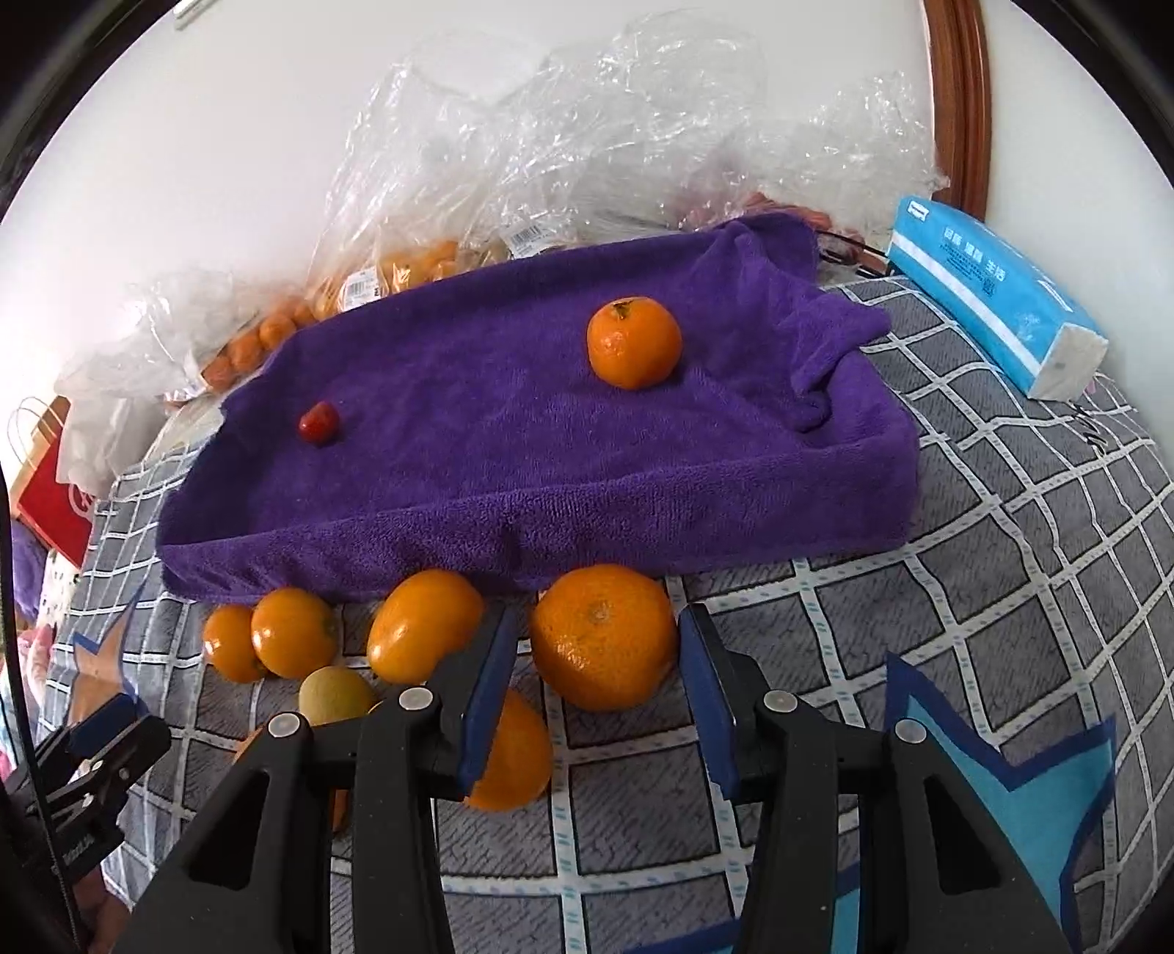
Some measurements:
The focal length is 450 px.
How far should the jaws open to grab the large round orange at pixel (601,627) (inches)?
1.4 inches
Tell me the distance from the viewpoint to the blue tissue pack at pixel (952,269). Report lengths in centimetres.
18.5 centimetres
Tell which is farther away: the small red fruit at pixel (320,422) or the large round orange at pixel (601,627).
The small red fruit
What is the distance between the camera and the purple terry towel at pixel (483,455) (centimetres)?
18.9 centimetres
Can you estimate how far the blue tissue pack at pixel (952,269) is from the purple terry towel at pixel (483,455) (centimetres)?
29.3 centimetres
